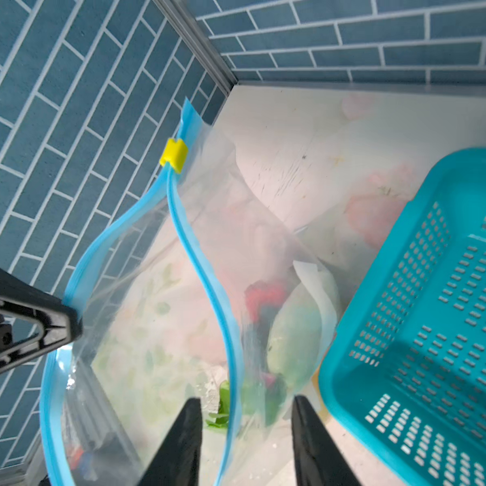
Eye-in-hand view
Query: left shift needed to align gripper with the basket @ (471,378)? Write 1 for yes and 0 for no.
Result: 0
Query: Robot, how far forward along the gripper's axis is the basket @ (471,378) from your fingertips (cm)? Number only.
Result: 13.6
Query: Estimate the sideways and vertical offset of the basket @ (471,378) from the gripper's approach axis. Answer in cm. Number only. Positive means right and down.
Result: [24.1, 14.8]
